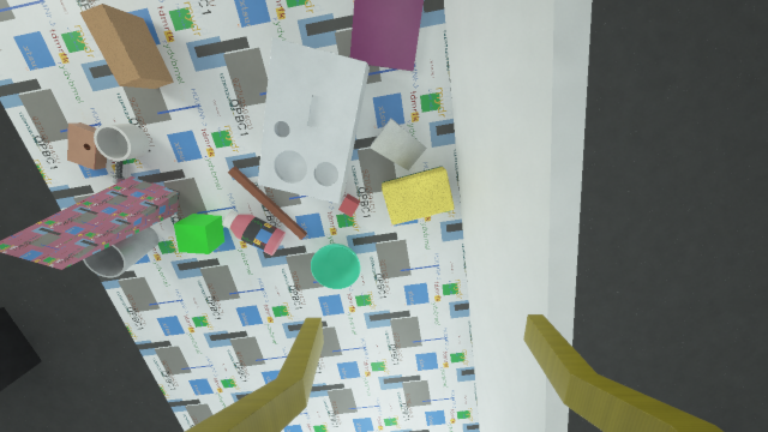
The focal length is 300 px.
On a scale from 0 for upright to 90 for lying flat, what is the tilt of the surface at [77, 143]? roughly 90 degrees
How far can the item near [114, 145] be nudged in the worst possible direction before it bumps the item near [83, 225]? roughly 3.5 centimetres
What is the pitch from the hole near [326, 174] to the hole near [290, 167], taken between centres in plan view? roughly 5.3 centimetres
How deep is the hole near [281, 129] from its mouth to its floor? roughly 1.4 centimetres
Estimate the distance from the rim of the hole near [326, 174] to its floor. roughly 1.0 centimetres
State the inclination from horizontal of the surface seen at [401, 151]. roughly 44 degrees
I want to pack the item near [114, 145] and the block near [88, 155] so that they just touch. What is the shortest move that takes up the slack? roughly 1.1 centimetres
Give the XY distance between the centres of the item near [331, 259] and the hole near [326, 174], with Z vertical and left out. roughly 16.9 centimetres
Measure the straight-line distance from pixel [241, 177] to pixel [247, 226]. roughly 8.3 centimetres
